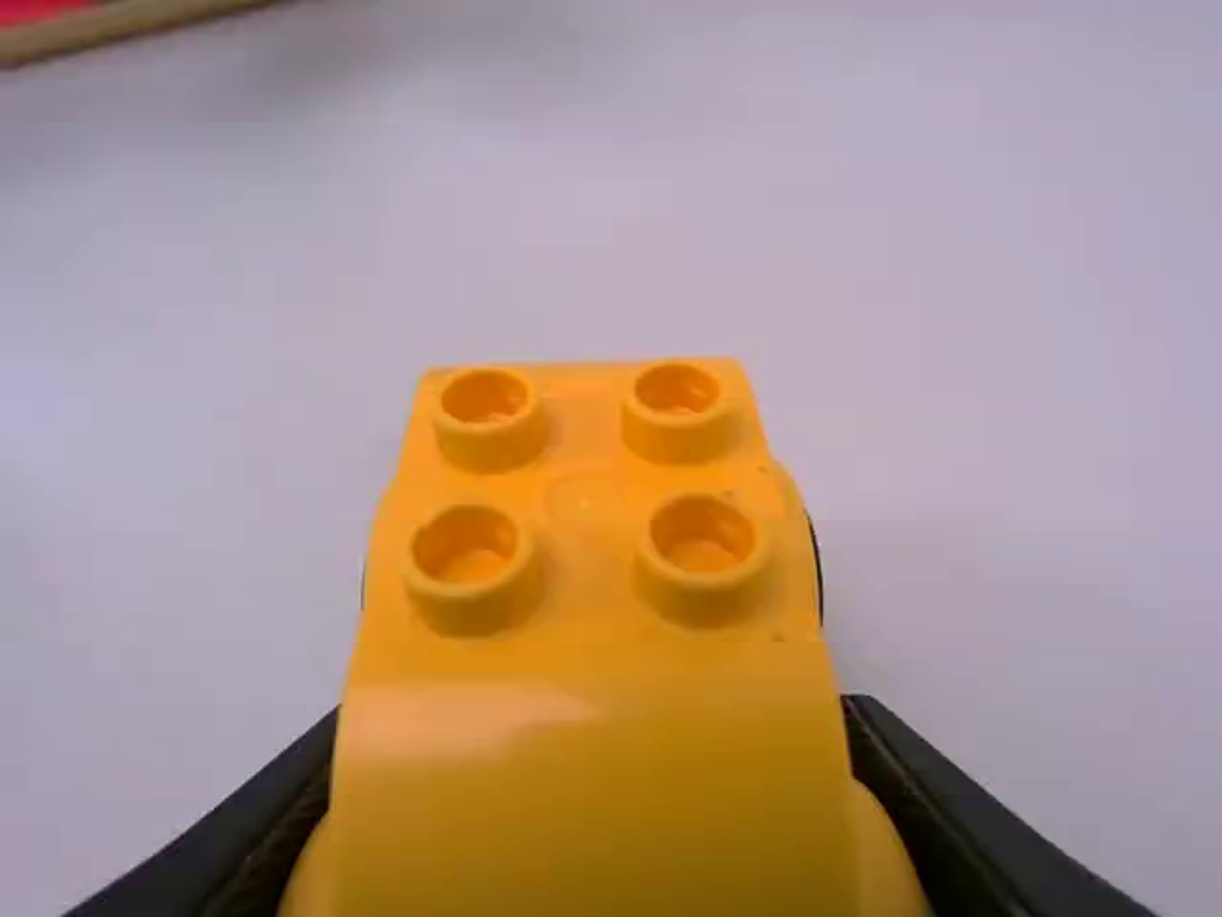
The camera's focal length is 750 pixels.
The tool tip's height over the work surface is 33 millimetres.
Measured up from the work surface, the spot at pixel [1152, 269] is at 0 millimetres.
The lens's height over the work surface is 128 millimetres.
